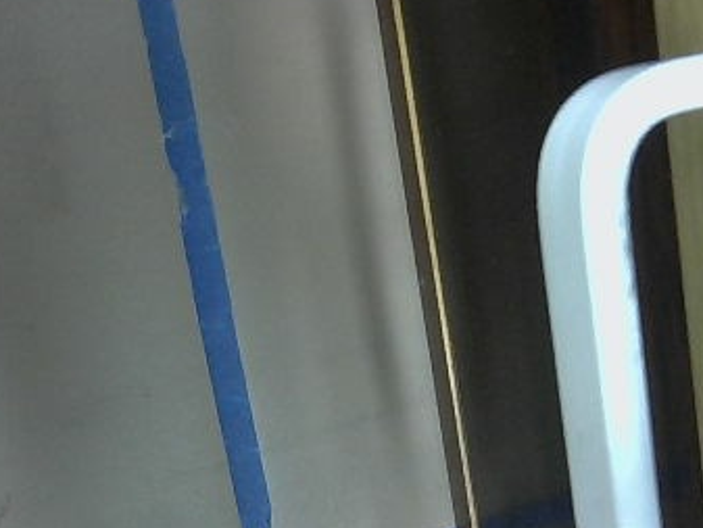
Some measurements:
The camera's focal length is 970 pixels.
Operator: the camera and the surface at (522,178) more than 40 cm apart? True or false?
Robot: false
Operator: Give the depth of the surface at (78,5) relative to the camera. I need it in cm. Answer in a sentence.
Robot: The distance from the camera to the surface at (78,5) is 25.6 cm.
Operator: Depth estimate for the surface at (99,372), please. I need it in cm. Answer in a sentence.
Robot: The estimated depth of the surface at (99,372) from the camera is 26.7 cm.
